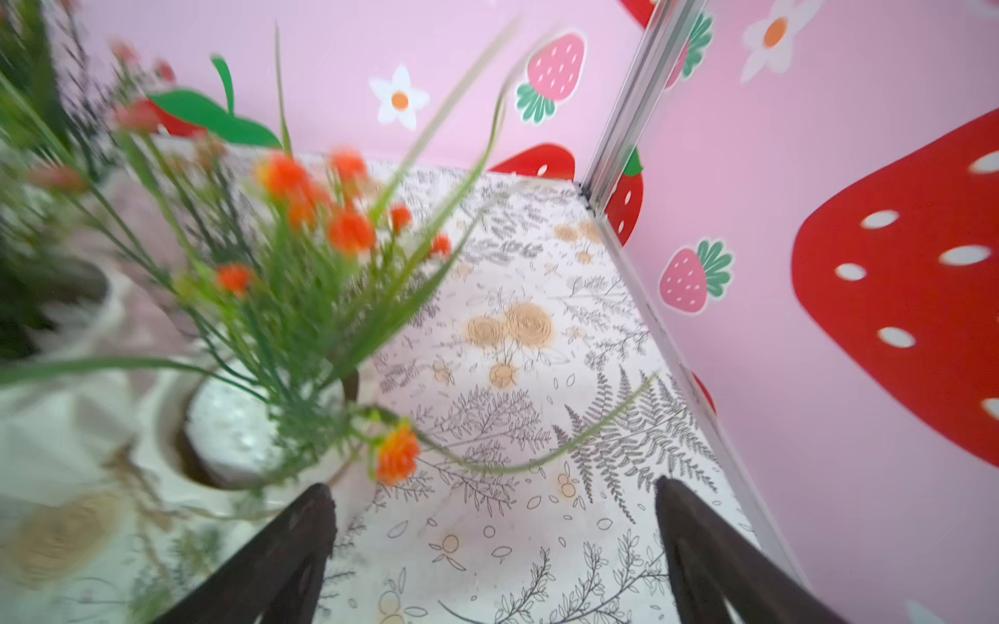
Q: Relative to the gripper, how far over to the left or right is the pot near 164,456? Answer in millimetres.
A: Left 121 millimeters.
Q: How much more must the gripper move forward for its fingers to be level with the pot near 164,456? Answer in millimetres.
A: 28 millimeters.
